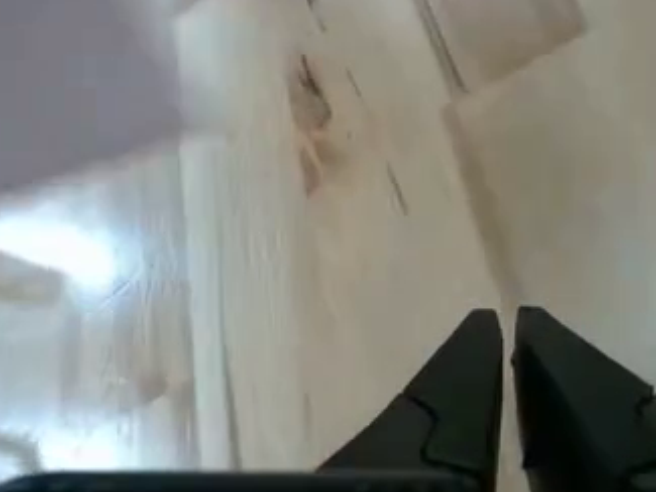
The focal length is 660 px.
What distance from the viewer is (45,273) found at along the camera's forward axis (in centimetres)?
25.2

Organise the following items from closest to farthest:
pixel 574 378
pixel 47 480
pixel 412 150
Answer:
1. pixel 47 480
2. pixel 574 378
3. pixel 412 150

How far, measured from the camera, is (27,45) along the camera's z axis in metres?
0.326

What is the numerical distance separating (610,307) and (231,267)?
111mm

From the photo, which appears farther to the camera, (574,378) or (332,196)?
(332,196)

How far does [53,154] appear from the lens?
0.912ft

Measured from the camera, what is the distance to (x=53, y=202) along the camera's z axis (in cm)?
26.5

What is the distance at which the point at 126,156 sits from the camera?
249mm

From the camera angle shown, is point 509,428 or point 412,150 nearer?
point 509,428

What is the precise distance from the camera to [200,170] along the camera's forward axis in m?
0.222

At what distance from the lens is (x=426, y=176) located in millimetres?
167

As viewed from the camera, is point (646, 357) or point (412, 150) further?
point (412, 150)

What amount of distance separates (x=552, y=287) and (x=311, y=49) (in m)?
0.115

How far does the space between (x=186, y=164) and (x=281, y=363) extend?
8.4 cm

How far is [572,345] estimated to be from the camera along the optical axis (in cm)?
8.5

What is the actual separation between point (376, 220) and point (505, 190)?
0.036m

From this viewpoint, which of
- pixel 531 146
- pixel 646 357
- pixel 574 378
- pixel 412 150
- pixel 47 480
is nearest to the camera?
pixel 47 480

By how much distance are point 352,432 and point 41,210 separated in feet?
0.551

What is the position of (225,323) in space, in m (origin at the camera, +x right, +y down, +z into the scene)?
(-0.027, 0.022, 0.192)

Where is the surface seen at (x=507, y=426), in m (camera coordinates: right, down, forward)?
(0.038, 0.038, 0.134)

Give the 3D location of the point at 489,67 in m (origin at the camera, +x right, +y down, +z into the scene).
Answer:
(0.042, -0.047, 0.167)

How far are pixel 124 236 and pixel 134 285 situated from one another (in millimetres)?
21

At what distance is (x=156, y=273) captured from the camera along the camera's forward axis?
21.7 cm
